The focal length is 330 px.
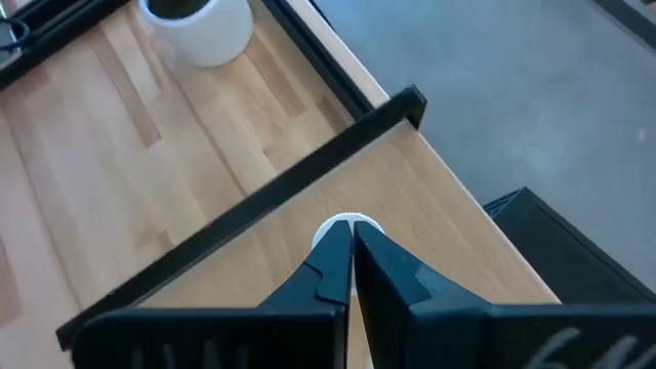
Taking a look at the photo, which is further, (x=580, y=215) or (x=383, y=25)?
(x=383, y=25)

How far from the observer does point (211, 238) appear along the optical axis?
0.501 ft

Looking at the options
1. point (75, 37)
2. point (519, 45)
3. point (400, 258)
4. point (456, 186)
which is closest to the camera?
point (400, 258)

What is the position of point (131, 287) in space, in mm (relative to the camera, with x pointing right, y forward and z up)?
(-90, 153, -47)

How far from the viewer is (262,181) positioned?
1.149 feet

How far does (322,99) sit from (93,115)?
28.5 centimetres

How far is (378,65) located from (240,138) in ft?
3.503

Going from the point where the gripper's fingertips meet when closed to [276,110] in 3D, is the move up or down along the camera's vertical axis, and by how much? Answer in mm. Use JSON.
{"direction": "up", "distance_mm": 101}

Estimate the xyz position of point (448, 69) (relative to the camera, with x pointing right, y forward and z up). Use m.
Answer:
(0.454, 1.251, 0.436)

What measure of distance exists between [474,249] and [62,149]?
0.468 m

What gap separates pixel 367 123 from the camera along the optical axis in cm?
15.4

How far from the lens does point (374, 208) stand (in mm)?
178

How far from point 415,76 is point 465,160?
0.374 metres

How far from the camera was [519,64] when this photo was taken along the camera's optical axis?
1.214 m

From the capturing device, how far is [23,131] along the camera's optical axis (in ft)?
1.378

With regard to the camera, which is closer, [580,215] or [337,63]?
[337,63]

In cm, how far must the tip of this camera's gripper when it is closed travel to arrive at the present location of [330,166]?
5.3

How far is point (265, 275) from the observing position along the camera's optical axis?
0.587ft

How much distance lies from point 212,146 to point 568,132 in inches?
47.91

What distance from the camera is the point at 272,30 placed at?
39.3cm

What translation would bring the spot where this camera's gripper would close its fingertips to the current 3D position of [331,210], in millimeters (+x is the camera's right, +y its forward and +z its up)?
(-8, 72, 5)

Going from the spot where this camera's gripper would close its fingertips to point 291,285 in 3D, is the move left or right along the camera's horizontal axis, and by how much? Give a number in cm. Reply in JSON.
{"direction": "left", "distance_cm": 1.8}

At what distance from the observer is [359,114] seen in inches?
13.35

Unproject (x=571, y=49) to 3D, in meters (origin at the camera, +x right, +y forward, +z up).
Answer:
(0.882, 1.197, 0.490)

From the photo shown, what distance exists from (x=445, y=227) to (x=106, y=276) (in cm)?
35.8

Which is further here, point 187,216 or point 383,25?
point 383,25

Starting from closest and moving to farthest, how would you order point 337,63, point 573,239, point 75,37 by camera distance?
point 337,63 < point 75,37 < point 573,239
